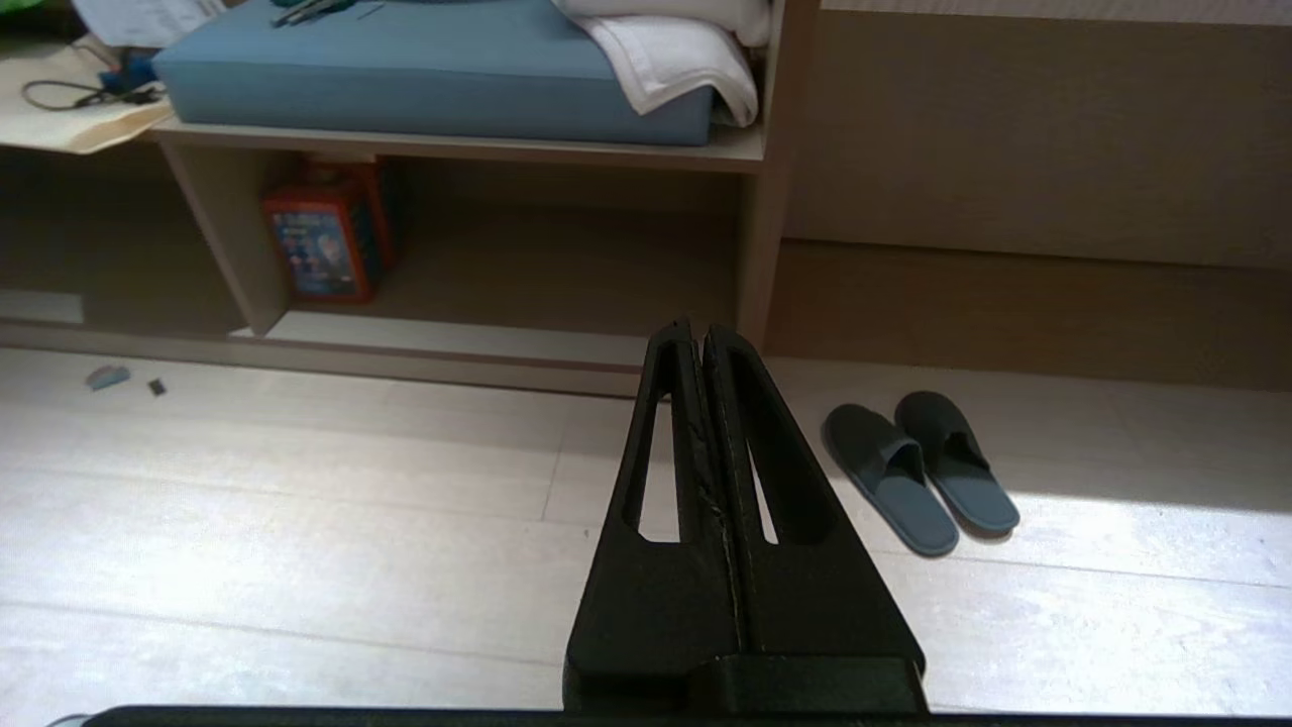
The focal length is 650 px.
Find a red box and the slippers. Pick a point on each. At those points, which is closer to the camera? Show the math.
Red box: at (322, 243), depth ≈ 106.6 cm
Slippers: at (918, 471), depth ≈ 94.0 cm
Compare the depths: 94.0 < 106.6
Closer to the camera: slippers
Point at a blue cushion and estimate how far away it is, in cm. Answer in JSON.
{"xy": [434, 71], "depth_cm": 79.1}
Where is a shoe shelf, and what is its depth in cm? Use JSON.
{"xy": [564, 343], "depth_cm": 107.1}
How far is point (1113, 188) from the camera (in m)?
1.278
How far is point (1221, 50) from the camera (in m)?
1.111
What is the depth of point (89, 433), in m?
1.005
